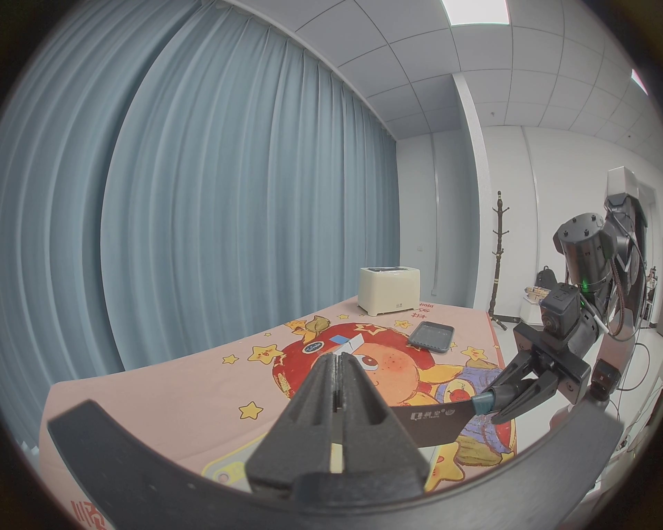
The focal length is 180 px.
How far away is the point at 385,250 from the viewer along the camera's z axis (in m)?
2.387

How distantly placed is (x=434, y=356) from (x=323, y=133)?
164.0cm

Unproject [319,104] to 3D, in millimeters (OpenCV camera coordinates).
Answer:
(-102, -1368, 1228)

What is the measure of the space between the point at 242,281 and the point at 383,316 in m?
0.733

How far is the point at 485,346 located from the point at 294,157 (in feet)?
4.496

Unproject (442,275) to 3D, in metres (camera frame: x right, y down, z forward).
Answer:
(1.698, 0.192, 2.487)

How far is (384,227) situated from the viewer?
2.321m

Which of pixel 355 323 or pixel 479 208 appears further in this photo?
pixel 479 208

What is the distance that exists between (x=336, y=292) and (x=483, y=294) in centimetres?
133.4

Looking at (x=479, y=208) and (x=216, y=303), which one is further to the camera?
(x=479, y=208)

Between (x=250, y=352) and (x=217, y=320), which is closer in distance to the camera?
(x=250, y=352)

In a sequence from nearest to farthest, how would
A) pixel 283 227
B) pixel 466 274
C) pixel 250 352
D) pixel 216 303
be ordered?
pixel 250 352, pixel 216 303, pixel 283 227, pixel 466 274

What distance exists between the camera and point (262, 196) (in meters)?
0.969

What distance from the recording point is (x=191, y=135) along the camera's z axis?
2.021ft

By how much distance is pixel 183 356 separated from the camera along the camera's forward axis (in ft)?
2.131

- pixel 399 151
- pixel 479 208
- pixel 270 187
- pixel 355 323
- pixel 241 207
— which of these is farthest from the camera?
pixel 399 151

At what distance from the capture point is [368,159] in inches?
76.02

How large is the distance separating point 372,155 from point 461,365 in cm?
233.0

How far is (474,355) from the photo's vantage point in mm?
327

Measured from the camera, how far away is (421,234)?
2.649 metres

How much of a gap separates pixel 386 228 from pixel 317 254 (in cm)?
139.8

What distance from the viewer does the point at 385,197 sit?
2.337 meters

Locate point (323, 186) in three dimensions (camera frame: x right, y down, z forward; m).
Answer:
(-0.063, -0.606, 1.346)
